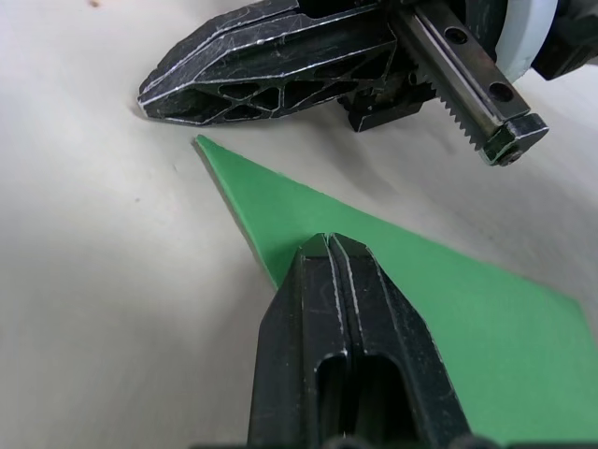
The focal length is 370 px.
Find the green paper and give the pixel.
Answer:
(448, 318)

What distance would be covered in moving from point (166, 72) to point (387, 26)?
6.5cm

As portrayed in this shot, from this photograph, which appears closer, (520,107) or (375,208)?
(520,107)

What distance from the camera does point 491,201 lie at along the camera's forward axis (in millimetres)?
154

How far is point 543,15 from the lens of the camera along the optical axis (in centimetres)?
10.3

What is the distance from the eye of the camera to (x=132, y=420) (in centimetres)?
7.3

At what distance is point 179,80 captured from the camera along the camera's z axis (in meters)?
0.100

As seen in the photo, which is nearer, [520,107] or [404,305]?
[404,305]

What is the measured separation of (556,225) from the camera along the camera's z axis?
0.534ft

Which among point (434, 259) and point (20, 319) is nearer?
point (20, 319)

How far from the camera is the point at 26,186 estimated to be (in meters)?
0.089

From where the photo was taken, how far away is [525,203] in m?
0.162

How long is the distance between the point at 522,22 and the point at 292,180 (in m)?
0.080

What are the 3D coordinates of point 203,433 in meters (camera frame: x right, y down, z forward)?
(-0.020, 0.043, 0.076)

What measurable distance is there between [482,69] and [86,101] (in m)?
0.111

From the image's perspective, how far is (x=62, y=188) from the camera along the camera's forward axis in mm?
92

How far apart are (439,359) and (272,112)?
0.276 feet

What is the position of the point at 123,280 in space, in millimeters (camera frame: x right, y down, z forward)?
(-41, 13, 86)
